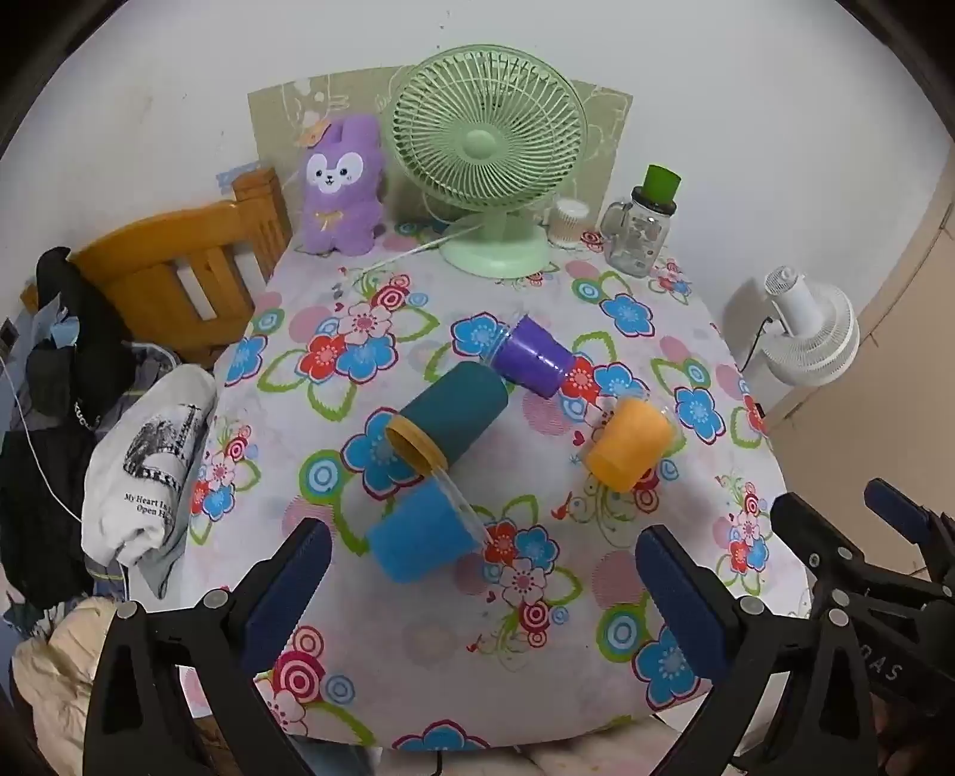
In image terms, the vertical direction the purple cup at x=522, y=354 must move to reach the blue cup at x=433, y=526 is down.
The way the purple plush toy at x=343, y=168 must go, vertically in the frame, to land at the blue cup at x=433, y=526 is down.
Left/right direction to push the purple cup at x=522, y=354 to the purple plush toy at x=343, y=168: left.
the on-screen vertical direction for getting the purple cup at x=522, y=354 to the green fan at x=485, y=128 is up
toward the green fan at x=485, y=128, the camera-relative depth direction for the purple plush toy at x=343, y=168: closer
